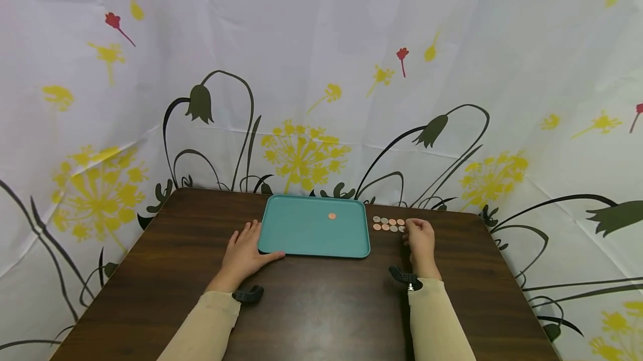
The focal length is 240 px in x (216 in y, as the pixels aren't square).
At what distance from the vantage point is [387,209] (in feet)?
2.73

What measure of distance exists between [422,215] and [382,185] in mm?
180

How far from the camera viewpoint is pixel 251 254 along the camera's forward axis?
571 mm

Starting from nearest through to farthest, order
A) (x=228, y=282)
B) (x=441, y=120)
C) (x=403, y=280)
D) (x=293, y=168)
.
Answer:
(x=228, y=282), (x=403, y=280), (x=441, y=120), (x=293, y=168)

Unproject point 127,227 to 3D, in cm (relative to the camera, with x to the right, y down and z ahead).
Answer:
(-51.6, 13.0, 61.9)

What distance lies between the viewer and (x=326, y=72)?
1.817ft

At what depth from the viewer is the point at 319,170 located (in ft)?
2.44

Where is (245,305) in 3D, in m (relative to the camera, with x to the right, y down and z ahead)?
(-0.191, 0.306, 0.541)

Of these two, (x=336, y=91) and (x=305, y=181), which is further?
(x=305, y=181)

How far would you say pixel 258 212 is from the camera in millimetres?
743

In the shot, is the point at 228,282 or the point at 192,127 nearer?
the point at 228,282

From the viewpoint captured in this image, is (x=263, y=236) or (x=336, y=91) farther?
(x=263, y=236)

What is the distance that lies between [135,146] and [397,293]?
0.73 meters

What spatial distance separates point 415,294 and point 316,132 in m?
0.49

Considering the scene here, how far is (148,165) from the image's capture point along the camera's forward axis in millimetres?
627

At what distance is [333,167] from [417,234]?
0.31m

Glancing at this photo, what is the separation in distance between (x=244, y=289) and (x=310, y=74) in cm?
55.9

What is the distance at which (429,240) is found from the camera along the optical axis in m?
0.62

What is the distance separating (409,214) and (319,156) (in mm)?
377

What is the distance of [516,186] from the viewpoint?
74.8 cm

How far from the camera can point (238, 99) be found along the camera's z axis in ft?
1.97

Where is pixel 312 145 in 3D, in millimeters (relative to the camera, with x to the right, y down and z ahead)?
(-53, -110, 684)

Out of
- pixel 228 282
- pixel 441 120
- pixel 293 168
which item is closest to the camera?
pixel 228 282
